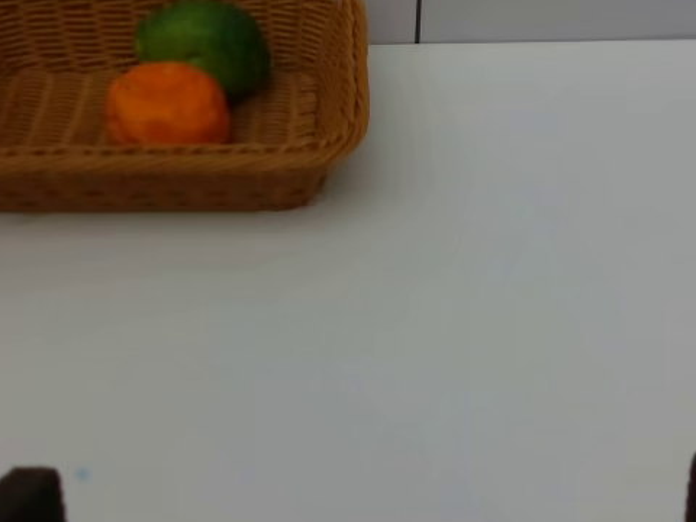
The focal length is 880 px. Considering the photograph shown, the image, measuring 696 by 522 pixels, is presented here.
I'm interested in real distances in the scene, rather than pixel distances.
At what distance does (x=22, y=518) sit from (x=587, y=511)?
362 millimetres

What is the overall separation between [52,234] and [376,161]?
0.699 feet

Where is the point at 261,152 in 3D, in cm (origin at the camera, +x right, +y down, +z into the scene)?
(-4.9, -6.2, 50.5)

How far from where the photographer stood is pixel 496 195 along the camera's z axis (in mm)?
576

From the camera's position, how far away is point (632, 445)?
44.3 cm

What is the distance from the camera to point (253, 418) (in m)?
0.453

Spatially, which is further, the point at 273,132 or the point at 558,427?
the point at 273,132

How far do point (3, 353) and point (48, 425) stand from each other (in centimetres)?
5.8

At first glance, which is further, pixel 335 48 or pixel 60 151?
pixel 335 48

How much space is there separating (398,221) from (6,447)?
261 millimetres

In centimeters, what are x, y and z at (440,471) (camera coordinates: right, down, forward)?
(4.5, 10.4, 43.2)

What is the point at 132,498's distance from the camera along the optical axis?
0.422m

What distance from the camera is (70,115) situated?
631 millimetres

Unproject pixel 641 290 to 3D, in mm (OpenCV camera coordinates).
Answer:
(171, 17, 517)

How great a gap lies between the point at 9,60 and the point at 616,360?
479 mm

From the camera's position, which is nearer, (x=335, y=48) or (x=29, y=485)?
(x=29, y=485)

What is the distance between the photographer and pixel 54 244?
0.541 m

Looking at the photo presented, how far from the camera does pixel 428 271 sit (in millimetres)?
527

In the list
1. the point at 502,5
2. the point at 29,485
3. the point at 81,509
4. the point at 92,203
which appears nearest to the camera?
the point at 29,485

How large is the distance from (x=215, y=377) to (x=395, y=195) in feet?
0.588

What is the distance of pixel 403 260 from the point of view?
1.750 feet

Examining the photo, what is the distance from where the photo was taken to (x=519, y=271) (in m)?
0.527

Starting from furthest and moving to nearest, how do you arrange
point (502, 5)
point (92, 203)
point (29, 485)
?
1. point (502, 5)
2. point (92, 203)
3. point (29, 485)
